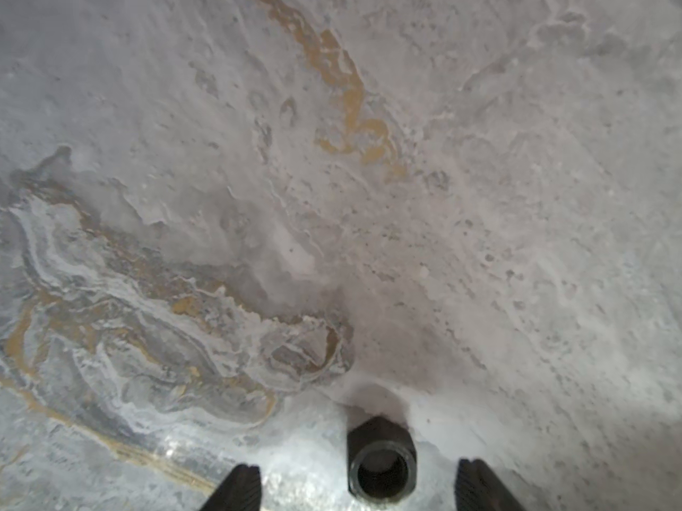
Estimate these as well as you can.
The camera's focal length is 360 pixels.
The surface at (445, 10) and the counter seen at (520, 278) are 7.7 centimeters apart.
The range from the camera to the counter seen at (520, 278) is 10.9 centimeters.
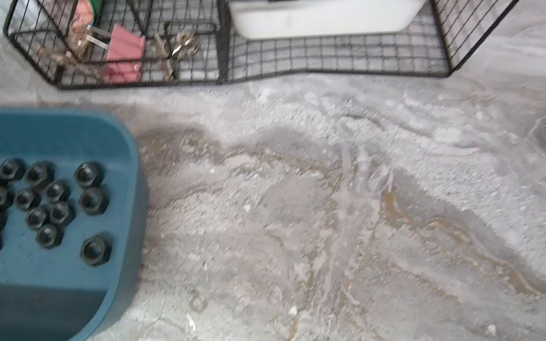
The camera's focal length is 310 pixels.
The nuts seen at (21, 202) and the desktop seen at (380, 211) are 32.2 centimeters apart.
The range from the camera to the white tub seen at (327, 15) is 30.5 centimeters.
